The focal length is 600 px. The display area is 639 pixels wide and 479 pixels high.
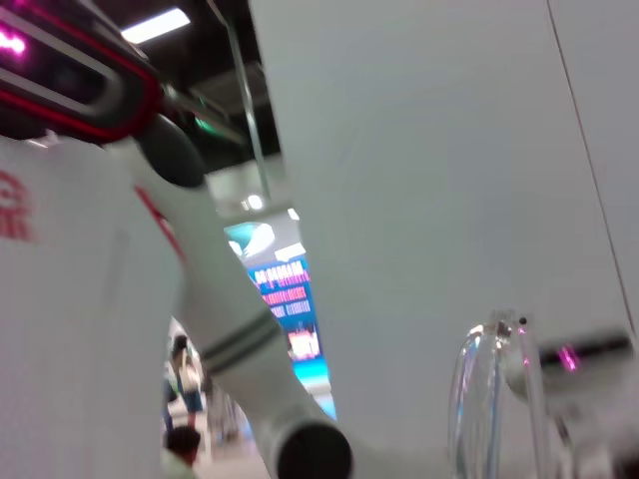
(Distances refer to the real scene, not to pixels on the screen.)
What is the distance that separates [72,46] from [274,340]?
281mm

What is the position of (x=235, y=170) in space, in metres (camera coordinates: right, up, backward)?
(-0.728, 0.576, -4.845)

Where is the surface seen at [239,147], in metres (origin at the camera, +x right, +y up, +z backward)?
(-0.698, 0.762, -4.859)

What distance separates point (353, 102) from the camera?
80.6cm

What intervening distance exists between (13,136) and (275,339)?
26.3cm

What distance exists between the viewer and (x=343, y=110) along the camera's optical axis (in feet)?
2.661

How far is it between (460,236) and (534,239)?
8.6 cm

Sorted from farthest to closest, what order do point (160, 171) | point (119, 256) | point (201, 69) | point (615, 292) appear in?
point (201, 69) > point (615, 292) > point (160, 171) > point (119, 256)

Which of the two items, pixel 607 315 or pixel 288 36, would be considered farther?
pixel 288 36

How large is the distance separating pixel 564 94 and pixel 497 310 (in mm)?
267

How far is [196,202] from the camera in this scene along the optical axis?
1.494 feet

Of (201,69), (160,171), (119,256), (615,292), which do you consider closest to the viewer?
(119,256)

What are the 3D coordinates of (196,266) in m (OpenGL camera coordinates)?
(-0.096, -0.019, -0.449)

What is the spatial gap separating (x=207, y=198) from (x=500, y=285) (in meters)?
0.417

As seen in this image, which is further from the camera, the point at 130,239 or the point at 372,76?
the point at 372,76

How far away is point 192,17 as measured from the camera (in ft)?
12.583

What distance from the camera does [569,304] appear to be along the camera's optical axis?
28.00 inches

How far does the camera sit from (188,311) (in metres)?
0.456

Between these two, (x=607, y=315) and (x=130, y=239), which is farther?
(x=607, y=315)

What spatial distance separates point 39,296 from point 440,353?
0.584 metres

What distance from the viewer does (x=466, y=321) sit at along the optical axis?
752mm

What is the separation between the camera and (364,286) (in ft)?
2.619

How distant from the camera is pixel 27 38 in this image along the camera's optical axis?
0.228 meters
